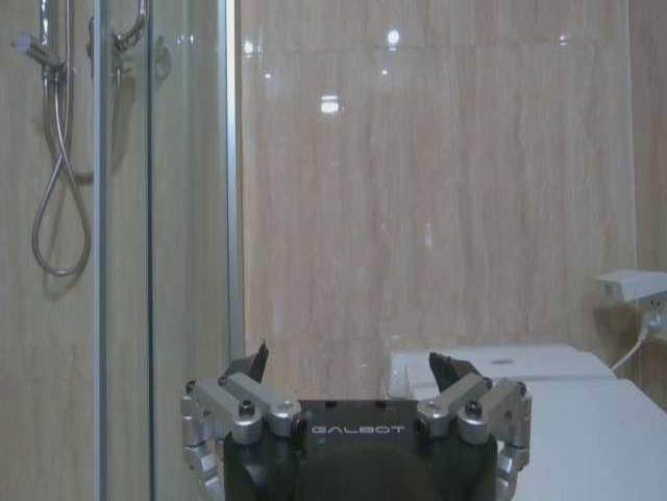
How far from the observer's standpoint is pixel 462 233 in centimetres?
88.0

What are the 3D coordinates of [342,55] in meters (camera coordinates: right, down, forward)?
(0.023, -0.406, 0.922)

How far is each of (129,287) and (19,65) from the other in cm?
82.0

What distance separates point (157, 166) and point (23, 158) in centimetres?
64.8

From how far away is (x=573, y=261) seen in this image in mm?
847

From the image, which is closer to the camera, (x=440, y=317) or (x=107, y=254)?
(x=107, y=254)

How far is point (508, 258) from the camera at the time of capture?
86.5 cm

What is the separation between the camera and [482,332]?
0.86m

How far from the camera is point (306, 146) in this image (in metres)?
0.91

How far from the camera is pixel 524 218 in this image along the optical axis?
2.847 ft

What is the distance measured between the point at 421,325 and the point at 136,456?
64.6cm

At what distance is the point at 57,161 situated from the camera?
865 mm

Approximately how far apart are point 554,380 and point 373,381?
15.62 inches

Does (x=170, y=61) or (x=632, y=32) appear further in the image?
(x=632, y=32)

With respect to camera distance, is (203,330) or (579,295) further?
(579,295)

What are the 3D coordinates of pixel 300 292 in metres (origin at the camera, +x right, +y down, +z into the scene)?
(-0.086, 0.072, 0.876)

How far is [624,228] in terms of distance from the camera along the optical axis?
0.84m

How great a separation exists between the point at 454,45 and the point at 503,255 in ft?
1.46

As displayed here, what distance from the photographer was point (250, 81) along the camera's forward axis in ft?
3.01

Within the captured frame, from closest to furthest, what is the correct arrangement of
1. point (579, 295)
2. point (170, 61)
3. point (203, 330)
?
1. point (170, 61)
2. point (203, 330)
3. point (579, 295)

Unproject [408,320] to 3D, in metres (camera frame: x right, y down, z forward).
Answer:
(0.190, 0.126, 0.873)

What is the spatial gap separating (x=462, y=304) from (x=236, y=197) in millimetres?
609

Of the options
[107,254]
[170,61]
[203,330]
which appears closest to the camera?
[107,254]
